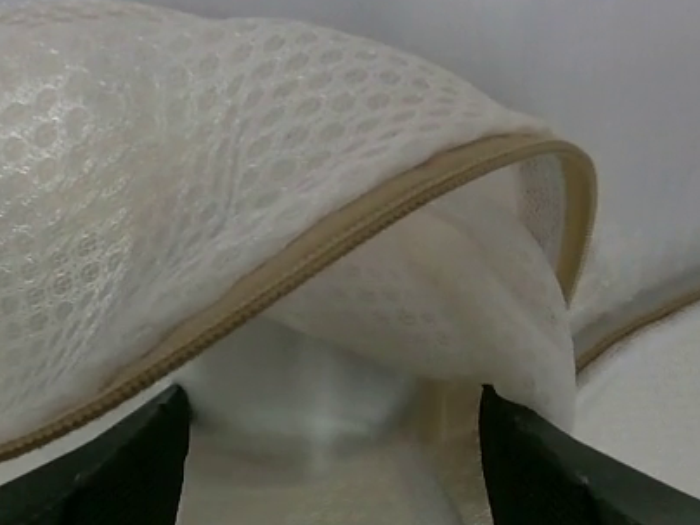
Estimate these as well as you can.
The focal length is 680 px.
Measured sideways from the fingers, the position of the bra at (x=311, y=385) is 0.5 cm left.
